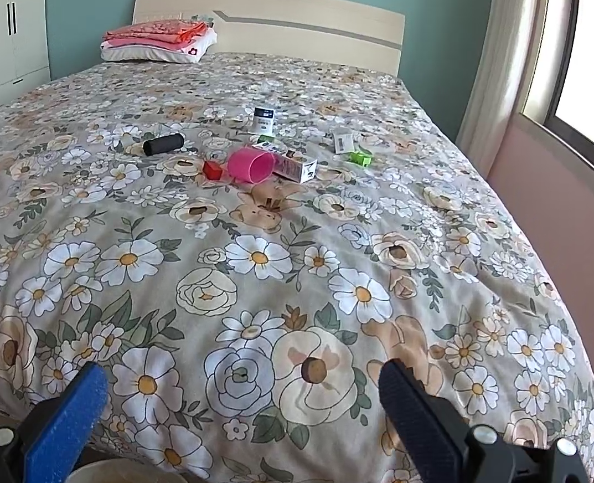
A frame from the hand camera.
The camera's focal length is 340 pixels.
Question: I want to know how far point (270, 229) is from the camera.
Options: 18.1 inches | 11.2 inches | 29.2 inches
Answer: 18.1 inches

Question: Tell me how far into the scene point (250, 222) sits, measured from the camera.
Options: 5.0 inches | 2.6 inches | 18.1 inches | 9.5 inches
Answer: 18.1 inches

Question: Of point (32, 28) and point (10, 171), is the latter farther from the camera?
Options: No | Yes
Answer: No

Question: Point (263, 54) closer than point (95, 187)?
Options: Yes | No
Answer: No

